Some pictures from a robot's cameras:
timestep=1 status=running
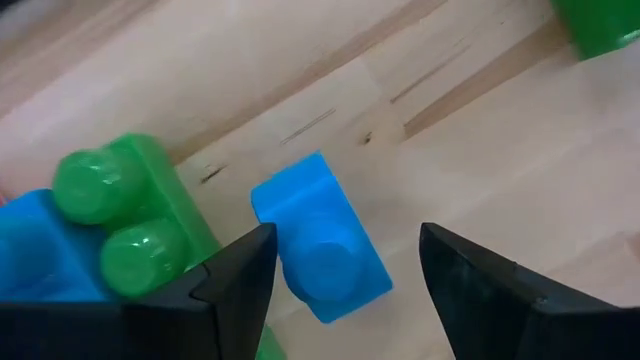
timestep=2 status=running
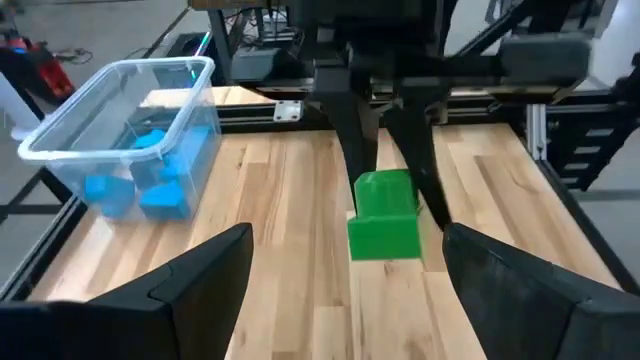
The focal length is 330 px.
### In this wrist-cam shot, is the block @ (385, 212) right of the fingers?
Yes.

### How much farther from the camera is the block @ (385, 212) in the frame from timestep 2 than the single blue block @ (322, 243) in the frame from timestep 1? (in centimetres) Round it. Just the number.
5

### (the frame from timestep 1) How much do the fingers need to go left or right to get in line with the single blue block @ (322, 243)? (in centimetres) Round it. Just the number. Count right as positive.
-1

